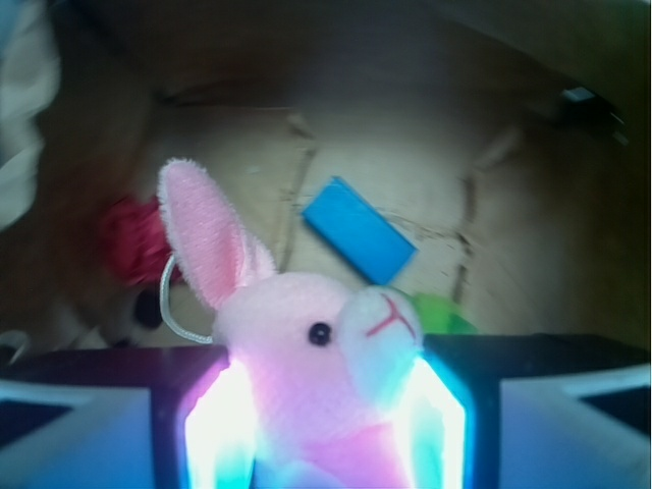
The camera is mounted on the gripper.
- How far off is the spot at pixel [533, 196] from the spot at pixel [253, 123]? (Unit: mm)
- Close to 174 millimeters.
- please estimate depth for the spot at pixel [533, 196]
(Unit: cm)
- Close to 18.9 centimeters.
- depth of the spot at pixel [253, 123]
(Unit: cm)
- 21.1 centimeters, roughly.
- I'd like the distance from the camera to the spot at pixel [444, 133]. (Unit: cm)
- Depth: 20.3 centimeters.
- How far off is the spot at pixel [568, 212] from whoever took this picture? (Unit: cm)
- About 18.3 centimeters from the camera.
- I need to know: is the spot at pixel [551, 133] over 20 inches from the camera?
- No.
